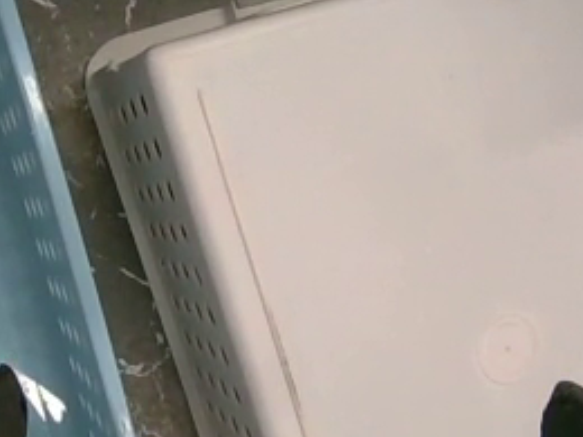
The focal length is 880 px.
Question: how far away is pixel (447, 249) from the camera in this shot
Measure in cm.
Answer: approx. 30.1 centimetres

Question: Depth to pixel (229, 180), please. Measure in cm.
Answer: approx. 27.5 centimetres

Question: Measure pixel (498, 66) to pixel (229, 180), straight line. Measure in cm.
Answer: approx. 10.4 centimetres

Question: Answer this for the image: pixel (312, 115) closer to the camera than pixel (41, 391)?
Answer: yes

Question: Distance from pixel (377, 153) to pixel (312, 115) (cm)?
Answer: approx. 2.6 centimetres

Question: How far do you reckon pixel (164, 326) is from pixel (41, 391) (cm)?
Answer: approx. 5.4 centimetres

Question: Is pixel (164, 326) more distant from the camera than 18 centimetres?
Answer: yes

